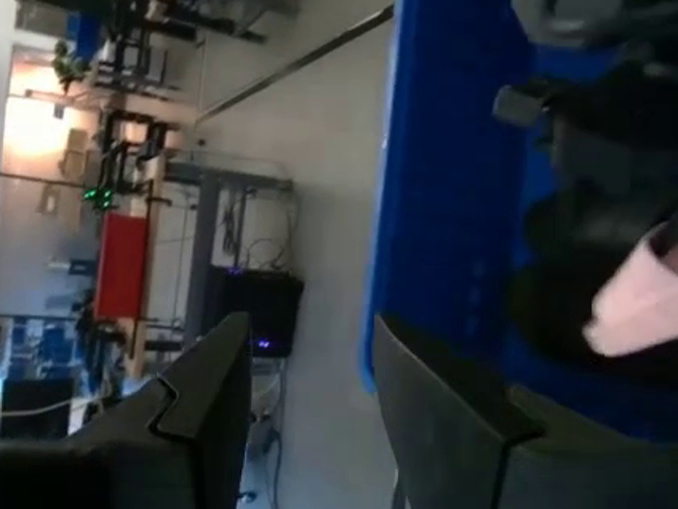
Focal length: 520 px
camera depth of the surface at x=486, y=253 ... 22.8in
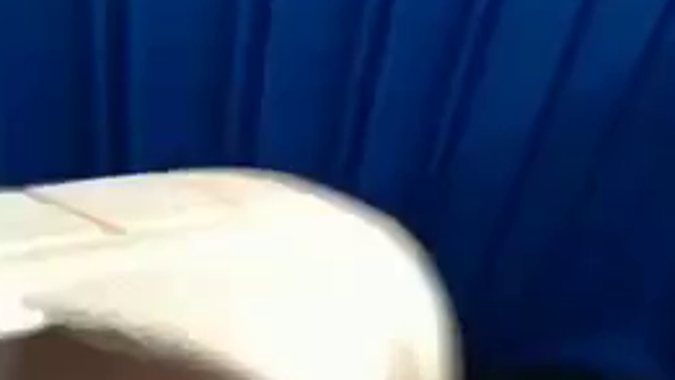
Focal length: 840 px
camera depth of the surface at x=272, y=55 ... 9.3in
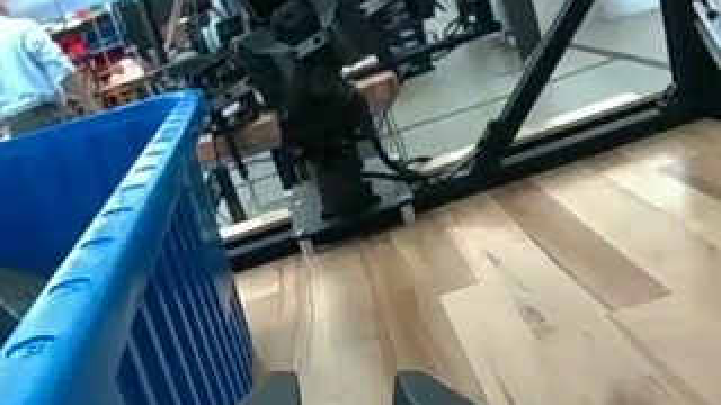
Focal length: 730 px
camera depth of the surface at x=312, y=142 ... 28.8in
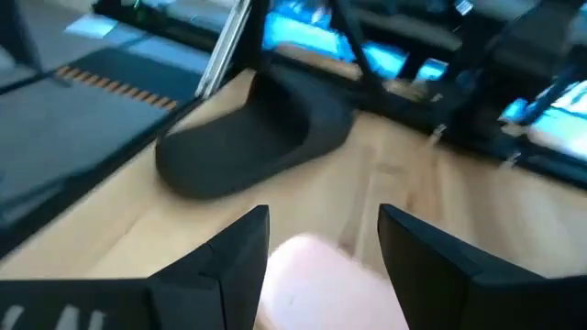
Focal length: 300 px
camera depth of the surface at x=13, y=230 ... 8.6in
